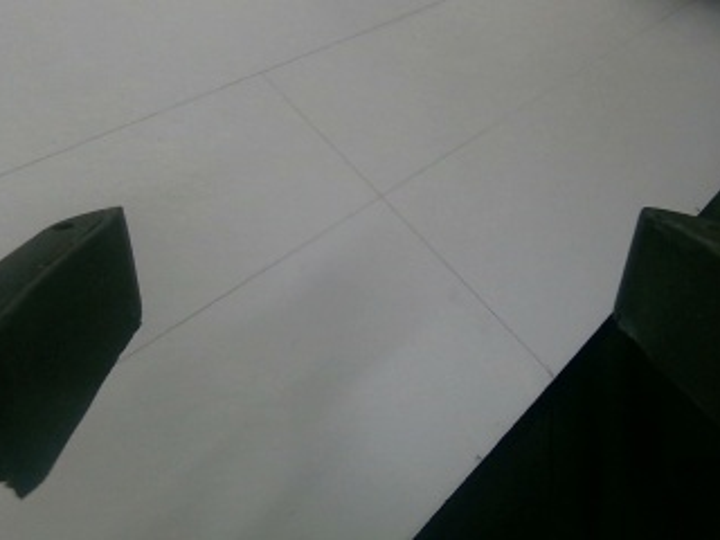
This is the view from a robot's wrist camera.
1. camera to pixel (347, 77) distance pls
around 26.1cm
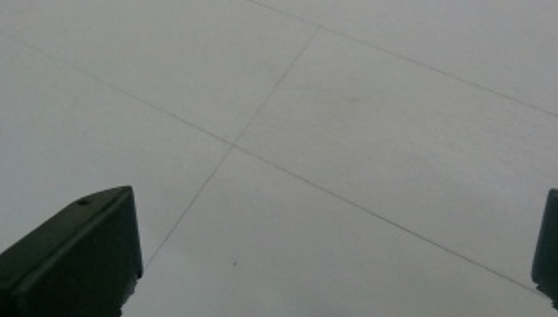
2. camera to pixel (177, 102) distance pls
around 22.2cm
